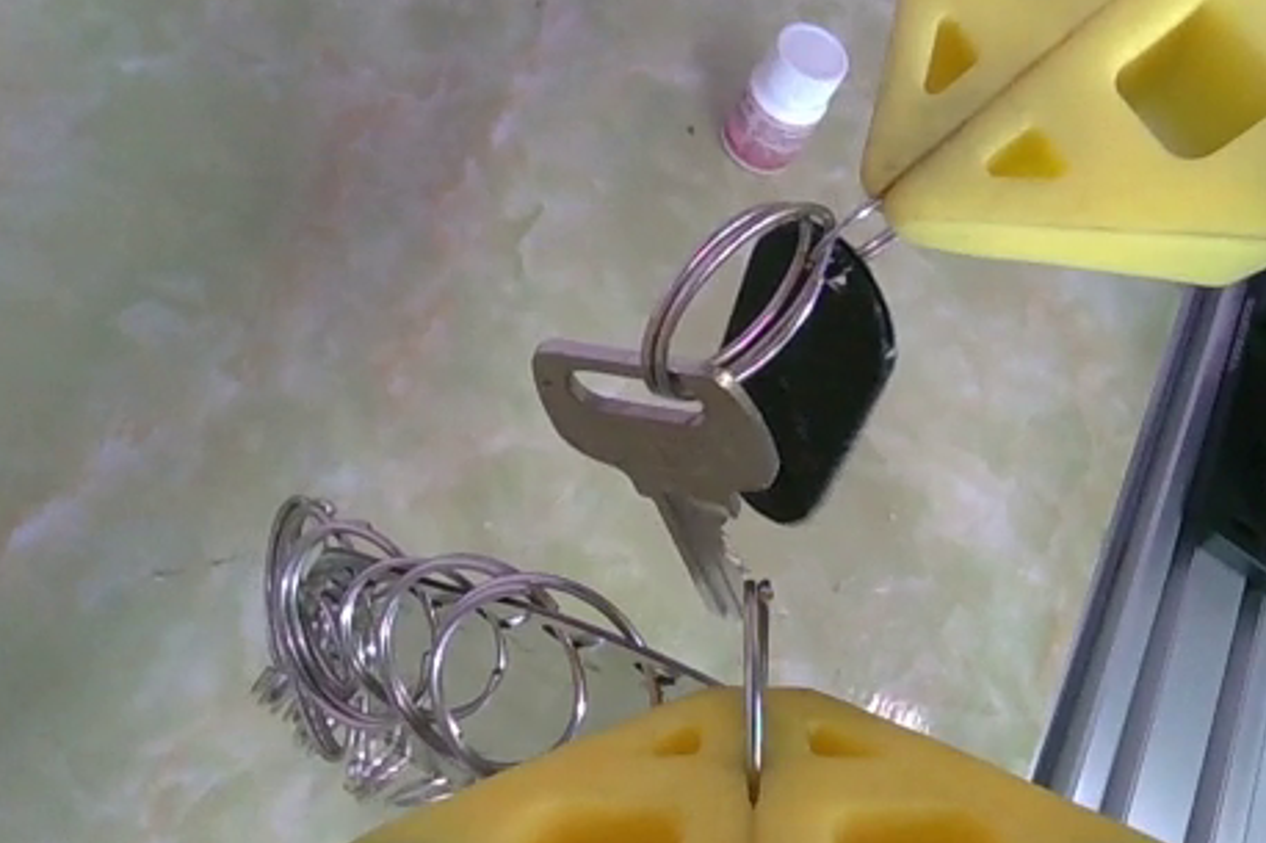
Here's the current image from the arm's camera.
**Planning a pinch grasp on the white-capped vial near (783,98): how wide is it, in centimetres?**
Approx. 2.7 centimetres

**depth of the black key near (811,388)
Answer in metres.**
Approx. 0.107 metres

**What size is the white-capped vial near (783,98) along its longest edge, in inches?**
Approx. 2.2 inches

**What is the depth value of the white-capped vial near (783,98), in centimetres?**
Approx. 35.9 centimetres

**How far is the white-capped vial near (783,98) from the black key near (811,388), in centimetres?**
Approx. 26.6 centimetres

